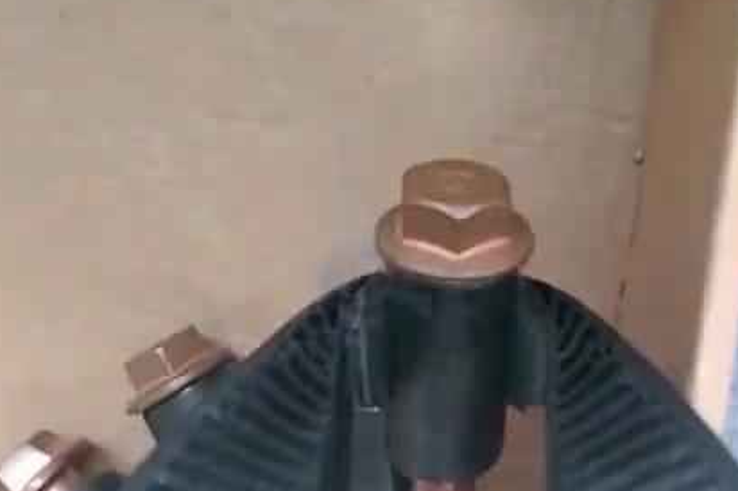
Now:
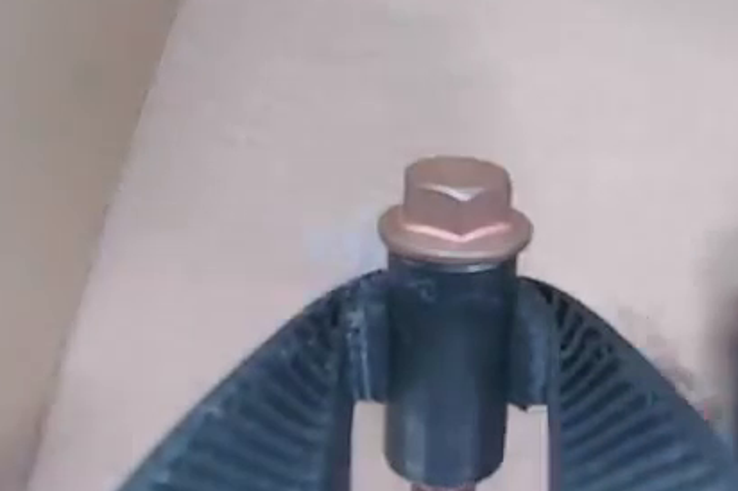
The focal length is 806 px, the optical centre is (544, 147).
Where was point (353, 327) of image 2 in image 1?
on the gripper
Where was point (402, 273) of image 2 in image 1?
on the gripper
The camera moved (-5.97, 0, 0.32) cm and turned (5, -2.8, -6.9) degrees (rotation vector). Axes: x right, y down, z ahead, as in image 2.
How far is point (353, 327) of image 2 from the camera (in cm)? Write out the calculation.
Same point in image 1: it moves with the camera, so can't triangulate
Depth ~ 11.2 cm
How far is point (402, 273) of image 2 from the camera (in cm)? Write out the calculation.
Same point in image 1: it moves with the camera, so can't triangulate
Depth ~ 11.1 cm
